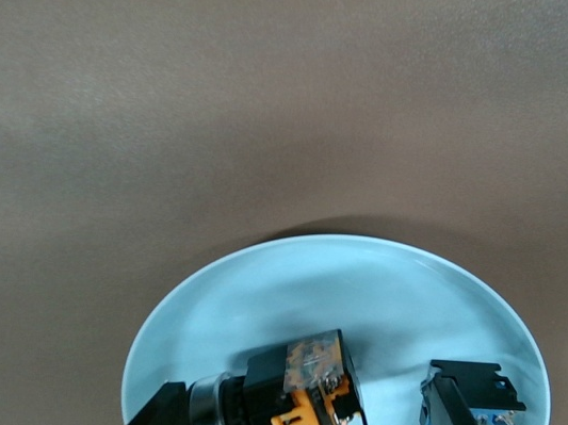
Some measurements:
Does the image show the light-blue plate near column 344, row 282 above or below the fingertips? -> above
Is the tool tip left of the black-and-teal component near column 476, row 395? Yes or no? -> yes
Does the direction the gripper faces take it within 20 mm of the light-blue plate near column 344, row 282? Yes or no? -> no
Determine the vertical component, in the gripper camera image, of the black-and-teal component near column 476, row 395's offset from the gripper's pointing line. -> down 4 mm
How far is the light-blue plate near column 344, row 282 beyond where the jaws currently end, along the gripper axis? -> ~11 mm
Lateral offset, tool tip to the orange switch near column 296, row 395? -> left 5 mm
